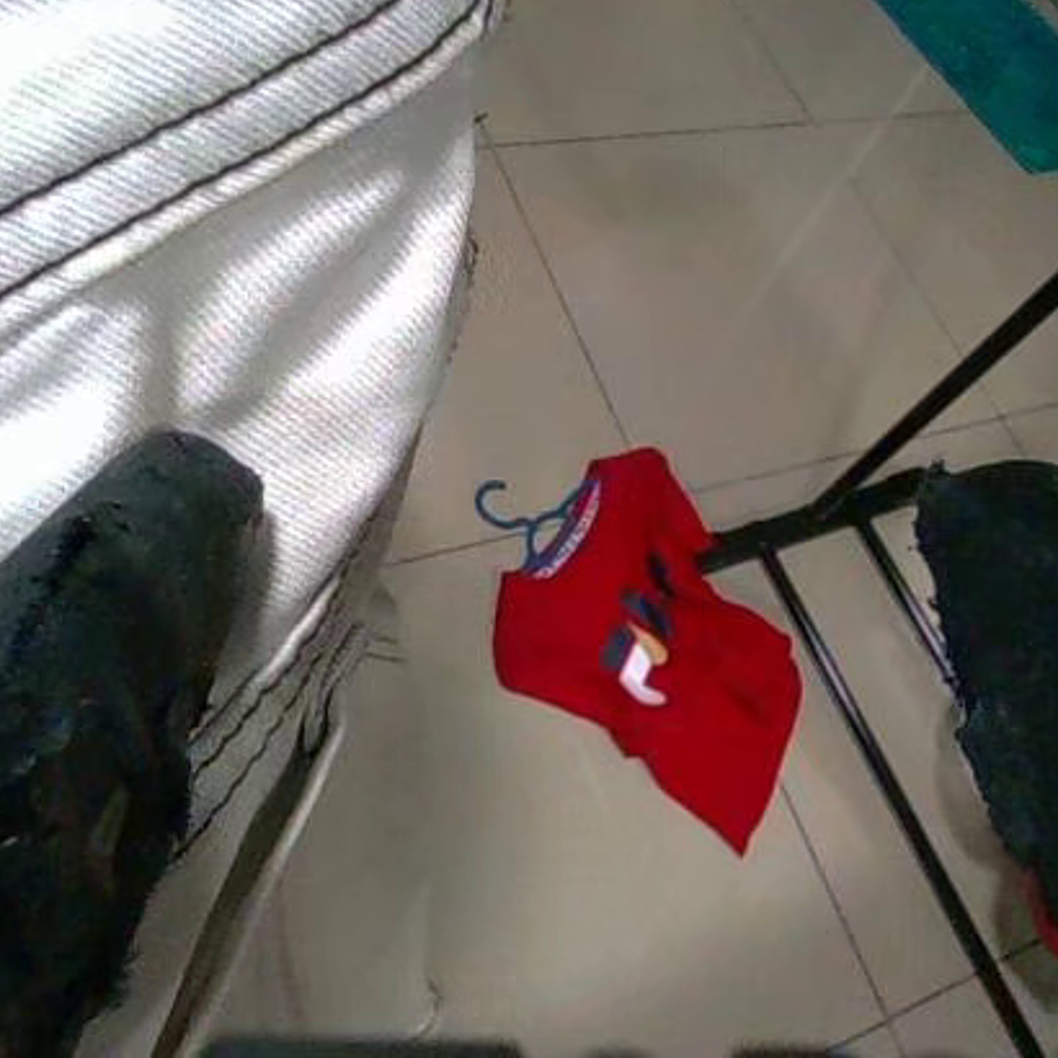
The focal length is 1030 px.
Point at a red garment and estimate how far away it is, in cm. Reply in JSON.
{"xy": [615, 594], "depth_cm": 98.7}
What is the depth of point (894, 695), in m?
1.024
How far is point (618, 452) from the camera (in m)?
1.071
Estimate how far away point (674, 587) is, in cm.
99.4
